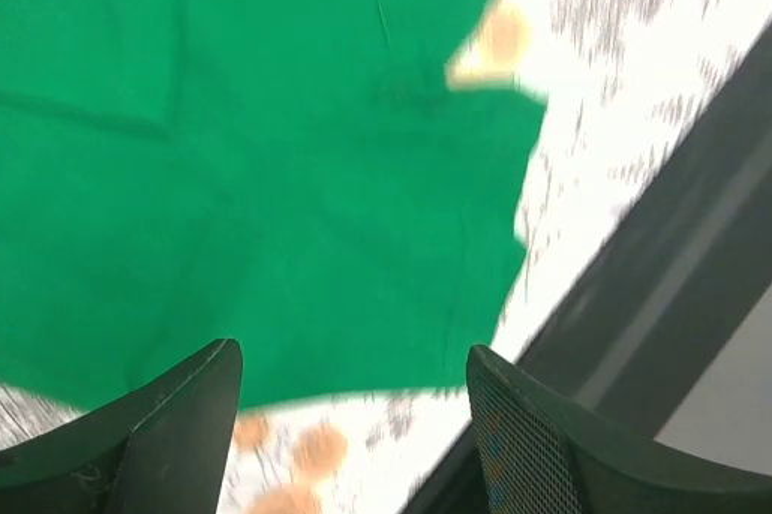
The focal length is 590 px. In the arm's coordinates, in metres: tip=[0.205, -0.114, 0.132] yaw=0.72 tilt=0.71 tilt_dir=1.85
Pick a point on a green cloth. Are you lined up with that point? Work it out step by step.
Green cloth: pixel (167, 140)
Spot straight below the gripper: (261, 263)
Gap right in the picture ≈ -0.037 m
Gap up in the picture ≈ 0.052 m
Picture right, in the arm's axes = (cos(yaw), sin(yaw)) = (cos(0.72), sin(0.72)) = (0.752, 0.659)
Picture up, in the arm's axes = (-sin(yaw), cos(yaw)) = (-0.659, 0.752)
Move = gap right · picture right + gap up · picture up = -0.037 · (0.752, 0.659) + 0.052 · (-0.659, 0.752) = (-0.062, 0.015) m
Goal = tip + move = (0.205, -0.114) + (-0.062, 0.015) = (0.143, -0.099) m
Length of the move = √((-0.062)² + 0.015²) = 0.064 m
Lined up (within 0.02 m)? 0.064 ≥ 0.02, so no
